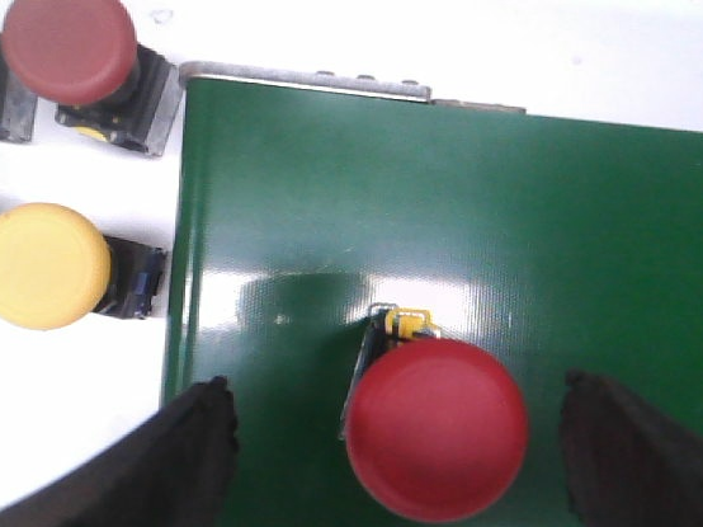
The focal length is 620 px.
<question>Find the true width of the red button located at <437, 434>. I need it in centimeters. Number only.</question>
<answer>4.0</answer>
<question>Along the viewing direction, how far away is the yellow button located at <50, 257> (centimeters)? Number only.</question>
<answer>18.6</answer>
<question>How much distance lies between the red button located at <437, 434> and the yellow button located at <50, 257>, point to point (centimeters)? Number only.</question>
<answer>12.9</answer>
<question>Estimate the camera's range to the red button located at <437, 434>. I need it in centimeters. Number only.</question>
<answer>13.4</answer>
